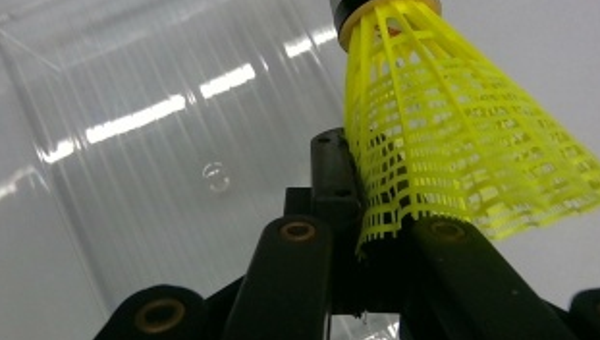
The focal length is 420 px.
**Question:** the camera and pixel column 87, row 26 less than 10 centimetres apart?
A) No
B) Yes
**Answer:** A

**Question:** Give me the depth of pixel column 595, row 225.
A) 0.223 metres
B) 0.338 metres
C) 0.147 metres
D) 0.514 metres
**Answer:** A

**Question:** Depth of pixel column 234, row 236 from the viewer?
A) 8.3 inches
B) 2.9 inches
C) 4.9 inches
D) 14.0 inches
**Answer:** A

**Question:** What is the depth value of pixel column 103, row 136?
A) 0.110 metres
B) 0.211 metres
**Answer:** B

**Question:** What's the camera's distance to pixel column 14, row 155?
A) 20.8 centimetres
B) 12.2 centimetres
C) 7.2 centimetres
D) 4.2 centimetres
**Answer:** A

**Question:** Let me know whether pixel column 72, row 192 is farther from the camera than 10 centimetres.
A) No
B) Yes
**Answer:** B

